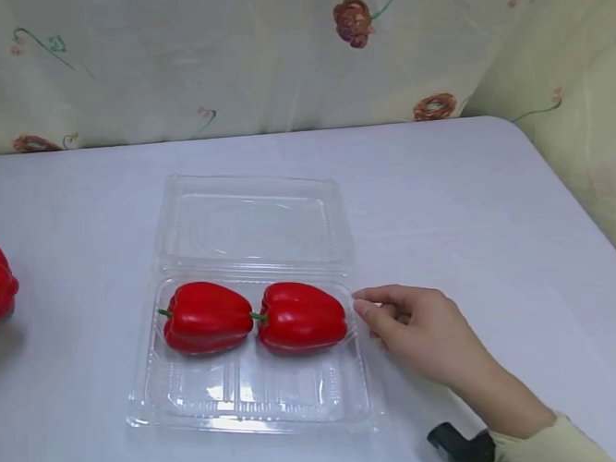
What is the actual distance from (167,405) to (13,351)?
0.18 meters

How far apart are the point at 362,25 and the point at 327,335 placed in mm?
397

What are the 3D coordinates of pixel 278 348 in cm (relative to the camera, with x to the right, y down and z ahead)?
(-3.1, 13.3, 49.0)

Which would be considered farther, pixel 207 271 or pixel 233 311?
pixel 207 271

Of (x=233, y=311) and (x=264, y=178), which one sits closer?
(x=233, y=311)

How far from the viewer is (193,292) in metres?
0.47

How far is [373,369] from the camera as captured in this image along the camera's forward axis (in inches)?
20.71

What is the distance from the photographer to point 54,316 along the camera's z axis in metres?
0.49

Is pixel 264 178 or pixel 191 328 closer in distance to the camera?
pixel 191 328

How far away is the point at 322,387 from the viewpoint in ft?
1.65

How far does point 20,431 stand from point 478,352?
41.8 centimetres

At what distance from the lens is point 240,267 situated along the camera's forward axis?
55.3 centimetres

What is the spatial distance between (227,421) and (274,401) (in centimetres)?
5.2

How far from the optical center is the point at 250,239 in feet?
1.94

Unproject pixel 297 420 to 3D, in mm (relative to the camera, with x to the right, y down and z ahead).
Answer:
(-12, 205, 477)

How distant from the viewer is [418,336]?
1.434 feet

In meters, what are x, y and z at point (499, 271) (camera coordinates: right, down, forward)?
(0.215, 0.051, 0.604)

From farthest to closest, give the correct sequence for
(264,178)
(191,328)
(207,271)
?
1. (264,178)
2. (207,271)
3. (191,328)

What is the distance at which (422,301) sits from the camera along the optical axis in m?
0.46

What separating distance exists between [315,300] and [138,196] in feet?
0.94

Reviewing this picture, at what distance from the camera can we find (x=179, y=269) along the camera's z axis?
0.54 meters

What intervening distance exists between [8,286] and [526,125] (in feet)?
2.55

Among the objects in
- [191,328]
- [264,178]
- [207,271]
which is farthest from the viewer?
[264,178]
